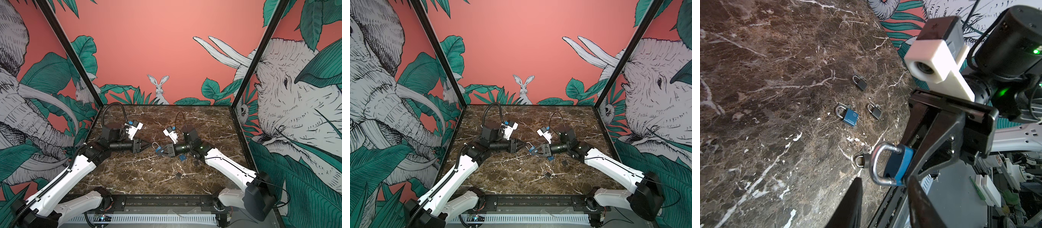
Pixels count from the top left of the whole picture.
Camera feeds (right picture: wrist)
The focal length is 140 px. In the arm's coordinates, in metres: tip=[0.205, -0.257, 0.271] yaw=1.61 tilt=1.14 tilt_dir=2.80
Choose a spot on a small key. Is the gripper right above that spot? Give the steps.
Small key: at (866, 149)
Spot straight below the gripper: (793, 191)
Offset right in the picture ≈ 0.153 m
Offset up in the picture ≈ 0.094 m
Picture right, in the arm's axes = (cos(yaw), sin(yaw)) = (cos(1.61), sin(1.61)) = (-0.039, 0.999)
Picture up, in the arm's axes = (-sin(yaw), cos(yaw)) = (-0.999, -0.039)
Move = offset right · picture right + offset up · picture up = 0.153 · (-0.039, 0.999) + 0.094 · (-0.999, -0.039) = (-0.100, 0.149) m
Target = tip + move = (0.205, -0.257) + (-0.100, 0.149) = (0.105, -0.108) m
Length of the move = √((-0.100)² + 0.149²) = 0.179 m
Lined up (within 0.02 m)? 0.179 ≥ 0.02, so no
